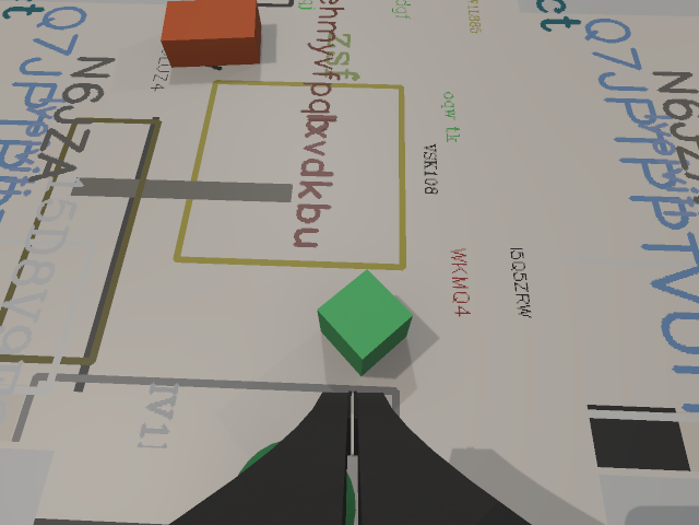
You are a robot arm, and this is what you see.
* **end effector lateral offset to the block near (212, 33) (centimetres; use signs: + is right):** -9
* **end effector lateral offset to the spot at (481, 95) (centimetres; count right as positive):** +8
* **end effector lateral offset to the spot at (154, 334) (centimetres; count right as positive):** -10
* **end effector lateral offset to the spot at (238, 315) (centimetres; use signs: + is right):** -6
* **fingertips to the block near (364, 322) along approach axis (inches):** 3
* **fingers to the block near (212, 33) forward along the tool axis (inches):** 7
